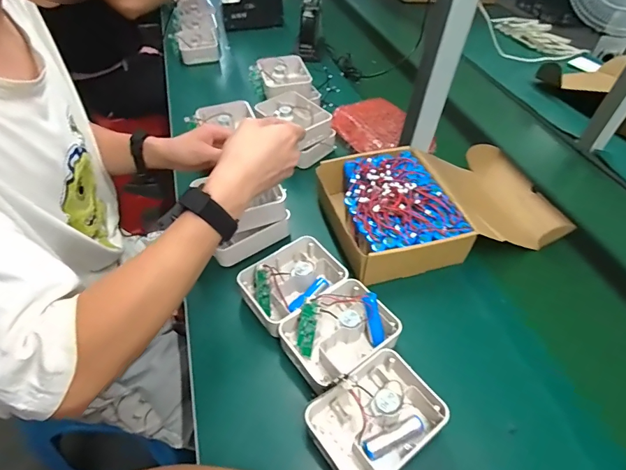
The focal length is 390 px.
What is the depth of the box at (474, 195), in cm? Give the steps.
Opposite edges: (343, 253), (556, 208)
Physical span ≈ 36.2 cm
Apparent span = sqrt((556 - 343)^2 + (253 - 208)^2) = 218 px
Depth = focal length * physical span / apparent span = 390 * 36.2 / 218 = 64.8 cm
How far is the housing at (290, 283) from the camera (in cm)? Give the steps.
Opposite edges: (251, 311), (325, 248)
Physical span ≈ 13.4 cm
Apparent span = sqrt((325 - 251)^2 + (311 - 248)^2) = 97 px
Depth = focal length * physical span / apparent span = 390 * 13.4 / 97 = 53.9 cm
